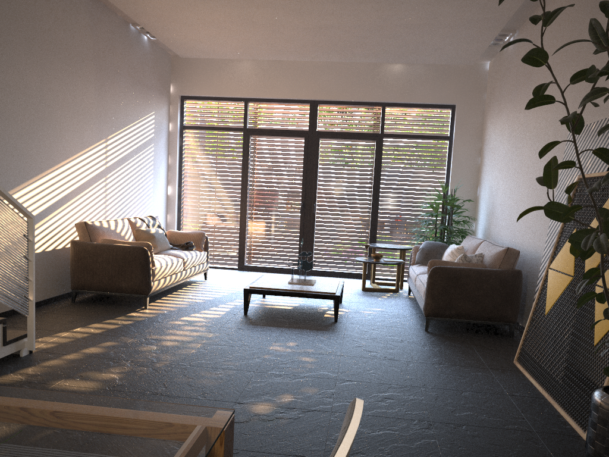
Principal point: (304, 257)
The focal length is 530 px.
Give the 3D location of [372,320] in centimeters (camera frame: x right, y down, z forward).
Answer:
(74, 69, 580)

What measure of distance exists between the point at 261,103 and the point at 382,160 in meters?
2.25

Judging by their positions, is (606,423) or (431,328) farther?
(431,328)

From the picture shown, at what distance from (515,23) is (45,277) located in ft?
20.4

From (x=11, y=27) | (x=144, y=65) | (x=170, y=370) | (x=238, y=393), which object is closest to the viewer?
(x=238, y=393)

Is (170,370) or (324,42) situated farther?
(324,42)

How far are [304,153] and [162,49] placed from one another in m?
2.80

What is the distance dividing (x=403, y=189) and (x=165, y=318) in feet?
15.9

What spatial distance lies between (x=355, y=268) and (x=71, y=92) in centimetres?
506

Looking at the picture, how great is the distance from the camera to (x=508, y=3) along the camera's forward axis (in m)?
5.49

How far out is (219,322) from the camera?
5344 mm

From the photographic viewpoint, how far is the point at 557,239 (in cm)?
432

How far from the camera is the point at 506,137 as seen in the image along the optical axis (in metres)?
6.88

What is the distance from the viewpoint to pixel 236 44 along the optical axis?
750 centimetres

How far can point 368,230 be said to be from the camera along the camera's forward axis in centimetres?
887

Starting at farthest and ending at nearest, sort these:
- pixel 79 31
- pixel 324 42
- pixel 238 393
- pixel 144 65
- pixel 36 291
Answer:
pixel 144 65
pixel 324 42
pixel 79 31
pixel 36 291
pixel 238 393

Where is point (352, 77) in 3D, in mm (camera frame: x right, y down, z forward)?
(780, -2891, 8470)

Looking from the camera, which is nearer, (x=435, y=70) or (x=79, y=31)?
(x=79, y=31)

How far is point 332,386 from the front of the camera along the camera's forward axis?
368 centimetres

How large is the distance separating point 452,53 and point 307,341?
16.0 ft

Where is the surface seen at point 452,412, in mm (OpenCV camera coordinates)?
(936, 978, 3334)

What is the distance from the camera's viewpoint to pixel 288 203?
8.97 m

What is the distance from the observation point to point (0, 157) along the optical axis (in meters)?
4.87
